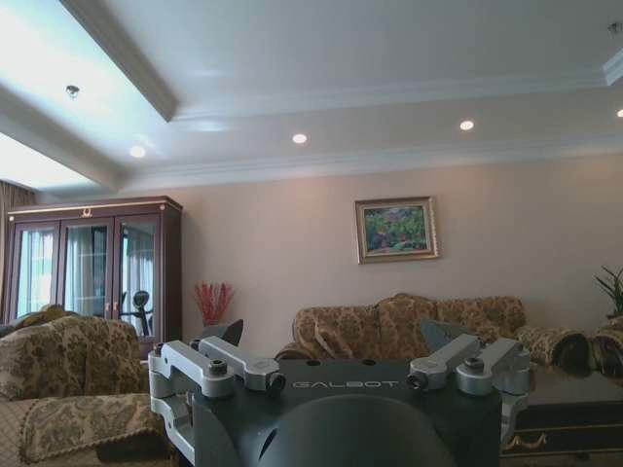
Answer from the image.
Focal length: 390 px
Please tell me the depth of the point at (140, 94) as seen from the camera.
It's 250.4 cm away.
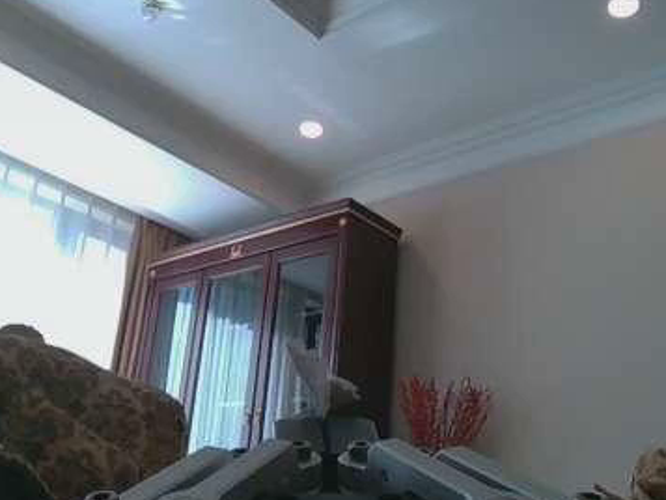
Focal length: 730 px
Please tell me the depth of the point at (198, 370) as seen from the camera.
It's 352.9 cm away.
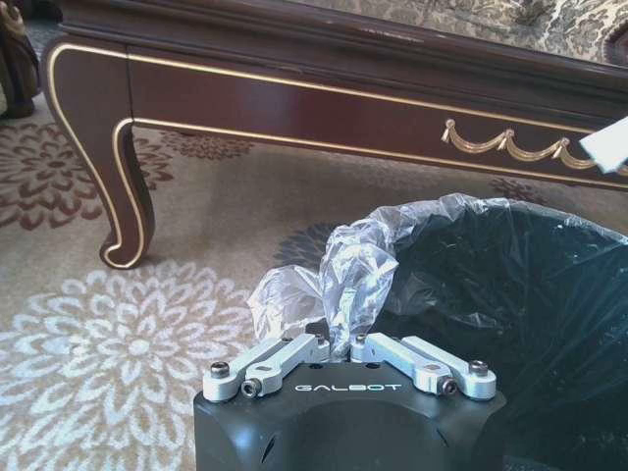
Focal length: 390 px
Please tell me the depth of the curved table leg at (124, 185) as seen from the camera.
It's 64.0 cm away.
